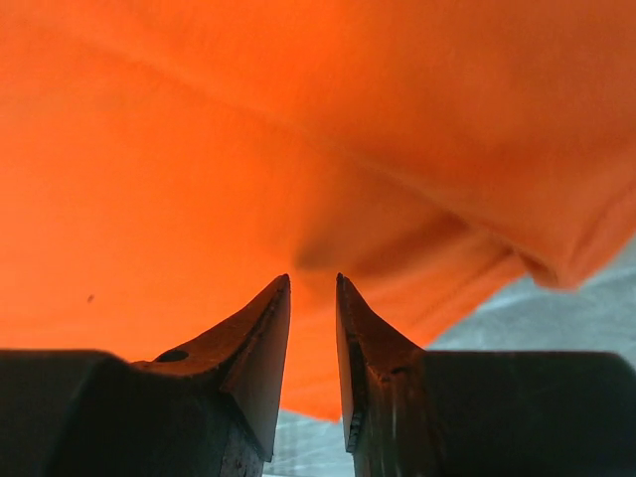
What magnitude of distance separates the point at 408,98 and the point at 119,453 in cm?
10.0

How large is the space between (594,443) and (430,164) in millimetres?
98

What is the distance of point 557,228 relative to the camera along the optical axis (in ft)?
0.422

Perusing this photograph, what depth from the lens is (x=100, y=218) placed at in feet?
0.452

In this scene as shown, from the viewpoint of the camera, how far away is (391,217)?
0.137 metres

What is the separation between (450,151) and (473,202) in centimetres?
2.0

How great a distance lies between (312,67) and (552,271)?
0.109 m

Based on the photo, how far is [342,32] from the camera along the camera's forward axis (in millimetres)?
95

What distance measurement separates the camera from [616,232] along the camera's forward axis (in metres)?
0.135

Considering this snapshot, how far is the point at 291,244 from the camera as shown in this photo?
15.0 cm

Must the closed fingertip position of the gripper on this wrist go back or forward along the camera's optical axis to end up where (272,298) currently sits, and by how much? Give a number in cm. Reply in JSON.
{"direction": "back", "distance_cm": 3.0}

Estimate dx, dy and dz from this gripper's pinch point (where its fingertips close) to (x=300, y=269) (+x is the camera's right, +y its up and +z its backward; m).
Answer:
(-0.005, 0.005, -0.012)

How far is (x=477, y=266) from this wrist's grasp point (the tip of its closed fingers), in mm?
66

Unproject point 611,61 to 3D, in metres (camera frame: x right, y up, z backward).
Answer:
(0.074, 0.045, -0.100)

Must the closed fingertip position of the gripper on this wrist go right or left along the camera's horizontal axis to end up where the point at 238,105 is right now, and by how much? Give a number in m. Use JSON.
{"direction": "left", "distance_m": 0.019}

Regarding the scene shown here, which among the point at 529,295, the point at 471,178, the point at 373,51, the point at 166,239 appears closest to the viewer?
the point at 373,51

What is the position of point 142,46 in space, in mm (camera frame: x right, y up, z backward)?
(-45, 47, -94)

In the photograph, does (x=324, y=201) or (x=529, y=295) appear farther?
(x=529, y=295)

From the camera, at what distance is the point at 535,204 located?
0.409 feet

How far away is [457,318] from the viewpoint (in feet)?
0.583

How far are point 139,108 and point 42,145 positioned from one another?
0.035 meters

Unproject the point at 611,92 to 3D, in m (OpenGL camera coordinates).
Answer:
(0.078, 0.039, -0.106)

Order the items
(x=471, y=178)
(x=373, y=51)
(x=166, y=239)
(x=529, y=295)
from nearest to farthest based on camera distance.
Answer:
(x=373, y=51), (x=471, y=178), (x=166, y=239), (x=529, y=295)

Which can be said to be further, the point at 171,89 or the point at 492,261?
the point at 492,261

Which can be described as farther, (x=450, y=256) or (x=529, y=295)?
(x=529, y=295)

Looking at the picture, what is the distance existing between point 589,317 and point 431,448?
0.210m

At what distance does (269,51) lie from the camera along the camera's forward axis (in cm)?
9.7
